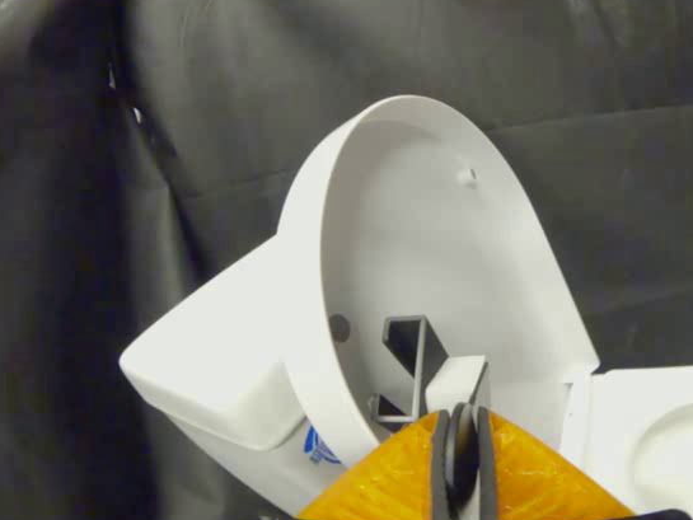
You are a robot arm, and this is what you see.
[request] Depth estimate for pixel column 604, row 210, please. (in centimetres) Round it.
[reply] Approx. 54 cm
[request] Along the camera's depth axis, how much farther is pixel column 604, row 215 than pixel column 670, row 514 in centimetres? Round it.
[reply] Approx. 49 cm
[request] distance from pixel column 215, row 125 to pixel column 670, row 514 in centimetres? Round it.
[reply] Approx. 70 cm
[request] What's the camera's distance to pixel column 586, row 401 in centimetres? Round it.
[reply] Approx. 35 cm
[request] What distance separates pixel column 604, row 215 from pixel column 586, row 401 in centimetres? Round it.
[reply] Approx. 36 cm
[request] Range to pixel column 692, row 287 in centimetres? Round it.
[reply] Approx. 54 cm
